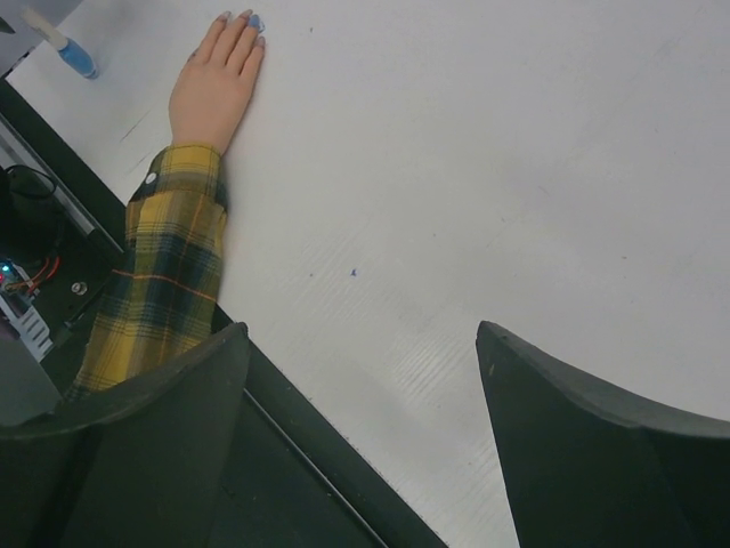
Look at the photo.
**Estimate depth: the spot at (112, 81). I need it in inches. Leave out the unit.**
20.1

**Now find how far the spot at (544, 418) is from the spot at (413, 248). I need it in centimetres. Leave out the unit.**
29.8

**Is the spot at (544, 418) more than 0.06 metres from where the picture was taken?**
yes

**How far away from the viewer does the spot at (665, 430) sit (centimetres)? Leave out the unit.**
6.2

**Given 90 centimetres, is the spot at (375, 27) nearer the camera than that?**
yes

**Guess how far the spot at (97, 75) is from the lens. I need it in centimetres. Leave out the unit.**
51.9

